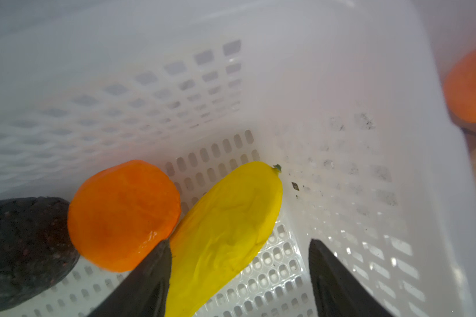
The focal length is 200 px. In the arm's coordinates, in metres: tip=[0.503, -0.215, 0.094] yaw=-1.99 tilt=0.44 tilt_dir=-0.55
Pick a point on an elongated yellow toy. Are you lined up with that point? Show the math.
Elongated yellow toy: pixel (223, 232)
Where the gripper would land: (239, 238)
Error right in the image ≈ -0.009 m
Error up in the image ≈ 0.003 m
Image right, in the arm's axes = (cos(yaw), sin(yaw)) = (cos(-1.99), sin(-1.99)) = (-0.407, -0.913)
Image up, in the arm's axes = (-sin(yaw), cos(yaw)) = (0.913, -0.407)
Move = error right × image right + error up × image up = -0.009 × (-0.407, -0.913) + 0.003 × (0.913, -0.407) = (0.006, 0.007) m
Goal = tip + move = (0.503, -0.215) + (0.006, 0.007) = (0.509, -0.208) m
Length of the move = √(0.006² + 0.007²) = 0.009 m
Lined up (within 0.02 m)? 0.009 < 0.02, so yes
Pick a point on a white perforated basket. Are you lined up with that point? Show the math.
White perforated basket: pixel (213, 71)
Where the gripper would land: (239, 238)
Error right in the image ≈ -0.011 m
Error up in the image ≈ 0.077 m
Image right, in the arm's axes = (cos(yaw), sin(yaw)) = (cos(-1.99), sin(-1.99)) = (-0.407, -0.913)
Image up, in the arm's axes = (-sin(yaw), cos(yaw)) = (0.913, -0.407)
Move = error right × image right + error up × image up = -0.011 × (-0.407, -0.913) + 0.077 × (0.913, -0.407) = (0.075, -0.021) m
Goal = tip + move = (0.503, -0.215) + (0.075, -0.021) = (0.578, -0.236) m
Length of the move = √(0.075² + (-0.021)²) = 0.078 m
Lined up (within 0.02 m)? 0.078 ≥ 0.02, so no
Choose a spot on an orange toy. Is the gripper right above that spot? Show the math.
Orange toy: pixel (124, 211)
Where the gripper would land: (239, 238)
Error right in the image ≈ -0.064 m
Error up in the image ≈ 0.013 m
Image right, in the arm's axes = (cos(yaw), sin(yaw)) = (cos(-1.99), sin(-1.99)) = (-0.407, -0.913)
Image up, in the arm's axes = (-sin(yaw), cos(yaw)) = (0.913, -0.407)
Move = error right × image right + error up × image up = -0.064 × (-0.407, -0.913) + 0.013 × (0.913, -0.407) = (0.038, 0.053) m
Goal = tip + move = (0.503, -0.215) + (0.038, 0.053) = (0.541, -0.162) m
Length of the move = √(0.038² + 0.053²) = 0.065 m
Lined up (within 0.02 m)? 0.065 ≥ 0.02, so no
